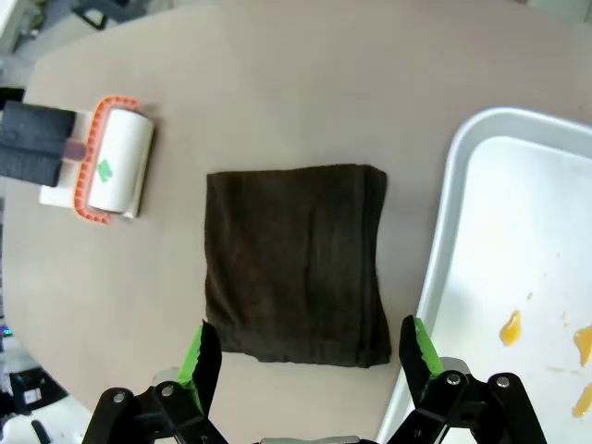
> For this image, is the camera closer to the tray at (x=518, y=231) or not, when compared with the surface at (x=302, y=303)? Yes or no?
yes
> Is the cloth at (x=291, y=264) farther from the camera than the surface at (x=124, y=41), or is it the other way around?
surface at (x=124, y=41)
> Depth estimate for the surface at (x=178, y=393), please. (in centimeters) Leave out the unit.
8.4
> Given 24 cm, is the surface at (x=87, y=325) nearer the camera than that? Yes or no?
no
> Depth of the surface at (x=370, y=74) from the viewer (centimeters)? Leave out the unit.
25.7
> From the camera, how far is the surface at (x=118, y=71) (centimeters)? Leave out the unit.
37.5
